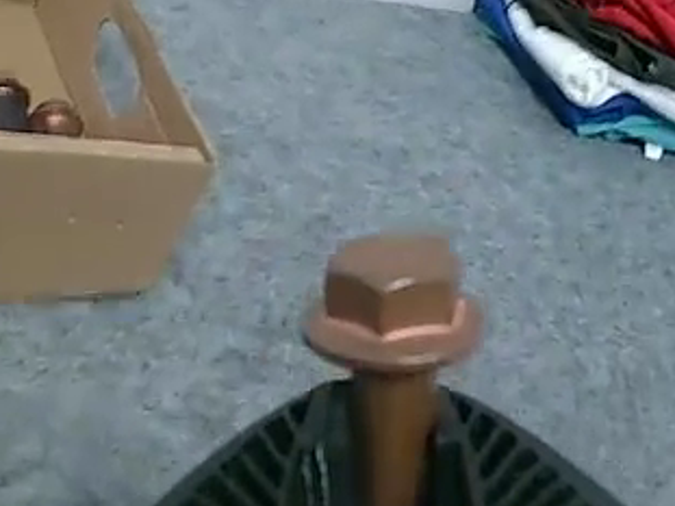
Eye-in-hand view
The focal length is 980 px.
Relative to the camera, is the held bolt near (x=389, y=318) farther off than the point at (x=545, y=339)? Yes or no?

No.

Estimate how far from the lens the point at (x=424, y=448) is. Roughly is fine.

About 12 cm.

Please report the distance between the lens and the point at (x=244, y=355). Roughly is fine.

About 29 cm.

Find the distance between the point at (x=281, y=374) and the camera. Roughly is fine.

About 30 cm.

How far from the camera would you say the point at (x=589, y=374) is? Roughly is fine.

About 38 cm.

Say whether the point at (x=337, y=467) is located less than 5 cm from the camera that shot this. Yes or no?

No.

